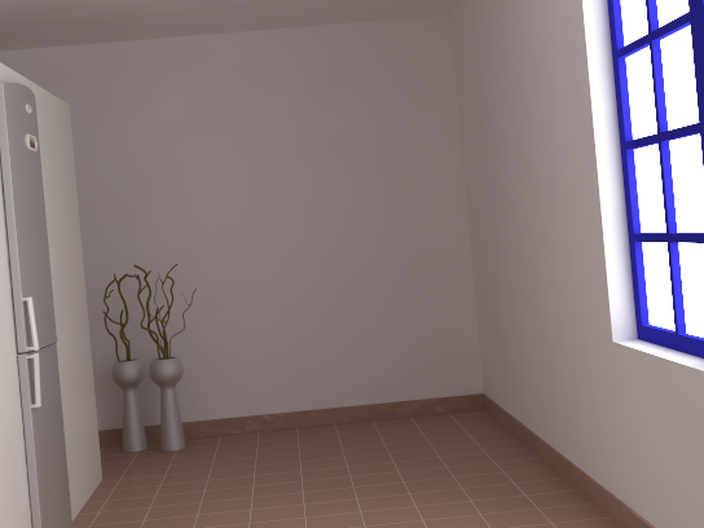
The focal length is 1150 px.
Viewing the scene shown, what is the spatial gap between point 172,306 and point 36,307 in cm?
259

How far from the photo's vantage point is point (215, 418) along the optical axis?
719 cm

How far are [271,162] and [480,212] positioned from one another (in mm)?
1365

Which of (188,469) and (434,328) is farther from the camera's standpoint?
(434,328)

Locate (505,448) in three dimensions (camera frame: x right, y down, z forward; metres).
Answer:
(0.80, 0.96, 6.02)

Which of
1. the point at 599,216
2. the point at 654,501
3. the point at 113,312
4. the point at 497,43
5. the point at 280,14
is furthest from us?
the point at 113,312

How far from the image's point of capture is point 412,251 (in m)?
7.24

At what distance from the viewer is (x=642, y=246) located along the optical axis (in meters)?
4.22

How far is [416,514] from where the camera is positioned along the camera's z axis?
483cm

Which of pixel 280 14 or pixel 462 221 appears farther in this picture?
pixel 462 221

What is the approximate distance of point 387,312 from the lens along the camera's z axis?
7.24 meters

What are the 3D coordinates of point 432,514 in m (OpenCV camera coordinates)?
(0.34, 1.04, 4.81)

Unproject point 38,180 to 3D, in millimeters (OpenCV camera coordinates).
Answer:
(-1309, -349, 4760)

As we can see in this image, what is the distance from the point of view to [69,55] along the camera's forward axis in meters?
7.07

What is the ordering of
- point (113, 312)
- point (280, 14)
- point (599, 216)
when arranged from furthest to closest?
1. point (113, 312)
2. point (280, 14)
3. point (599, 216)

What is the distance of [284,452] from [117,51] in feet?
8.82

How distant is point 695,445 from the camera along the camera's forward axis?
3.50 metres

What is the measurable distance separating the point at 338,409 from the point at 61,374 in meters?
2.36

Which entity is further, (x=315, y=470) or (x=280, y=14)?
(x=280, y=14)

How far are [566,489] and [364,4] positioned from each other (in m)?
3.07

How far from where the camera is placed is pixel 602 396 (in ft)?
14.8

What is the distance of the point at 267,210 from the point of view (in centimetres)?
717

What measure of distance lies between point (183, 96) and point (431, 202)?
169 centimetres
